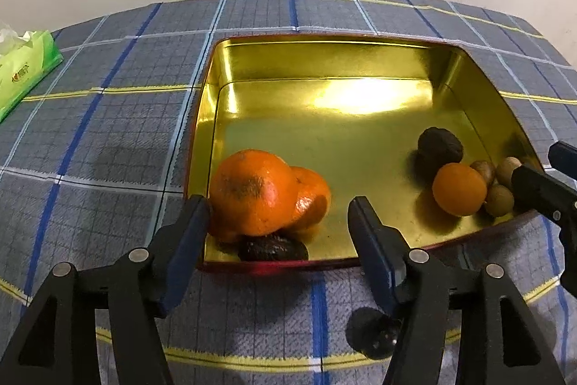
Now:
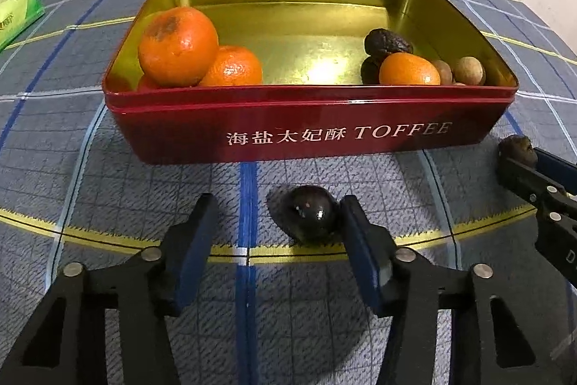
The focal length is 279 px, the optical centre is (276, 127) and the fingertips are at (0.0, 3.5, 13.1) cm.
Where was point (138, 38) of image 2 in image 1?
[198, 162]
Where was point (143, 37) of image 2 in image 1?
[218, 189]
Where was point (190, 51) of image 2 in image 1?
[272, 210]
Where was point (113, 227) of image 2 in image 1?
[195, 345]
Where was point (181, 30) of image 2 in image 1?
[264, 194]
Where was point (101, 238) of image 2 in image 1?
[183, 354]
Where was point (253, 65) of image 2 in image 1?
[322, 191]
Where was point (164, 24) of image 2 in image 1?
[242, 183]
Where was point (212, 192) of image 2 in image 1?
[287, 314]
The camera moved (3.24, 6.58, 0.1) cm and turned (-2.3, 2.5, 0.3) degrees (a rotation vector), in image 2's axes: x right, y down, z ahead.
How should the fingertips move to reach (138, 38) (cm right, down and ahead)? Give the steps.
In image 1: (198, 162)
Lens distortion: too large to triangulate
Estimated depth ≈ 14.7 cm
Right of the camera ≈ -8.4 cm
Down from the camera ≈ -5.4 cm
From the fingertips = (right, down, depth) - fingertips = (-8.4, -5.4, 14.7) - (0.0, 3.5, 13.1) = (-8.4, -8.9, 1.6) cm
Would the fingertips close on that exact spot? no
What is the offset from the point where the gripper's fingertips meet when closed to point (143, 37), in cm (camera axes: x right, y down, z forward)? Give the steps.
In image 1: (218, 189)
Lens distortion: too large to triangulate
Estimated depth ≈ 11.9 cm
Right of the camera ≈ -6.4 cm
Down from the camera ≈ -4.4 cm
From the fingertips = (right, down, depth) - fingertips = (-6.4, -4.4, 11.9) - (0.0, 3.5, 13.1) = (-6.4, -7.9, -1.2) cm
Would the fingertips close on that exact spot? no
